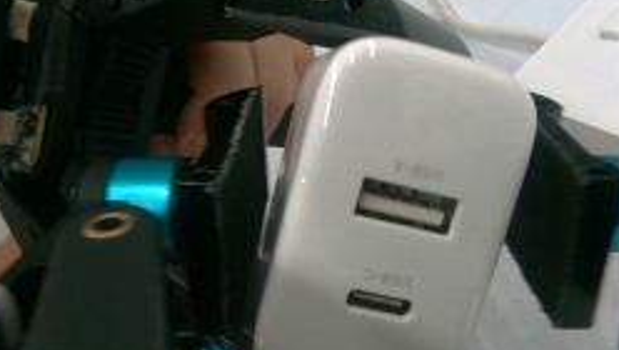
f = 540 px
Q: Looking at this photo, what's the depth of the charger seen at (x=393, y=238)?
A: about 0.076 m
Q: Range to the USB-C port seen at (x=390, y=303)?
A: about 0.078 m
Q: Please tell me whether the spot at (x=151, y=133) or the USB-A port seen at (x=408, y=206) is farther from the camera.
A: the spot at (x=151, y=133)
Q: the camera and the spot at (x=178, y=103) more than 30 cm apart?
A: nope
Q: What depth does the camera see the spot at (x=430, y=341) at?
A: about 0.078 m
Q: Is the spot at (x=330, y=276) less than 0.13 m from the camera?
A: yep
